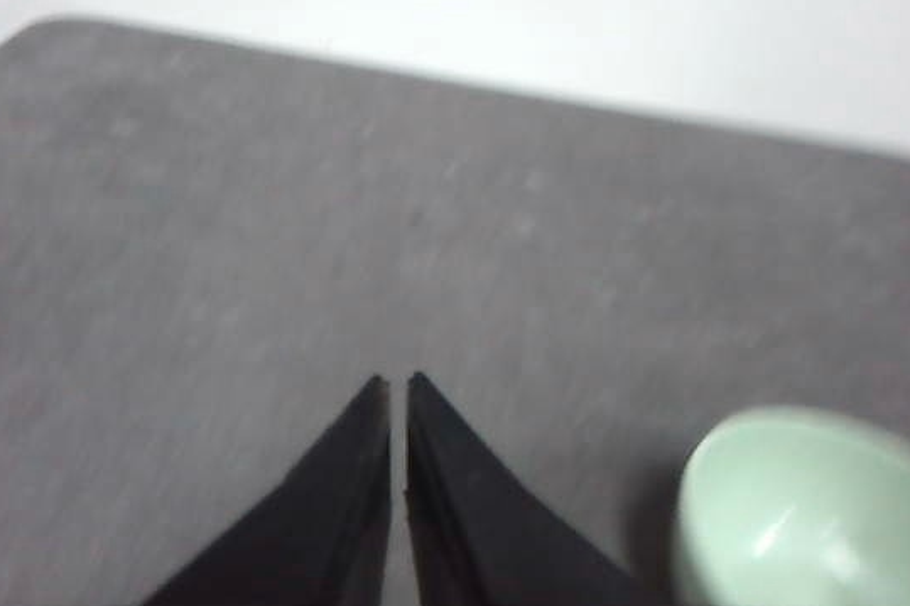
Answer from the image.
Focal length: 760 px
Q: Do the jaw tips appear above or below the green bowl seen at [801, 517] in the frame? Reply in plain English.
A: In the frame, the jaw tips are above the green bowl seen at [801, 517].
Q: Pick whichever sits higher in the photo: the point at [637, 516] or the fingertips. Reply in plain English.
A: The fingertips are higher in the photo.
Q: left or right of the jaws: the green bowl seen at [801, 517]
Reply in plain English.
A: Relative to the end effector, the green bowl seen at [801, 517] falls on the right.
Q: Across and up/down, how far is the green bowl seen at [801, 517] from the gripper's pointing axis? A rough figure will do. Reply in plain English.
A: To line the gripper up with the green bowl seen at [801, 517] in its own frame, it should move 17 centimetres to the right and 16 centimetres down.
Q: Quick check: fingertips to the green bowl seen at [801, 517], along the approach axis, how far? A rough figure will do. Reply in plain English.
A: To be level with the green bowl seen at [801, 517], the gripper must still advance 15 centimetres.
